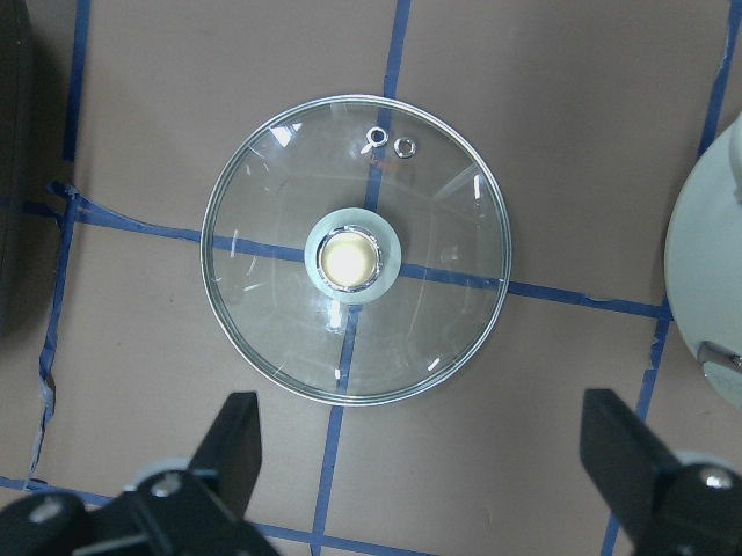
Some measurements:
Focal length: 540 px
What's the z-distance of the lid at (356, 236) from the camera (centimeters)? Use a full sentence.

The z-distance from the camera to the lid at (356, 236) is 35.7 centimetres.

In the real world, how wide is the lid at (356, 236) (centimeters)? Use a full sentence.

The real width of the lid at (356, 236) is roughly 23.8 centimetres.

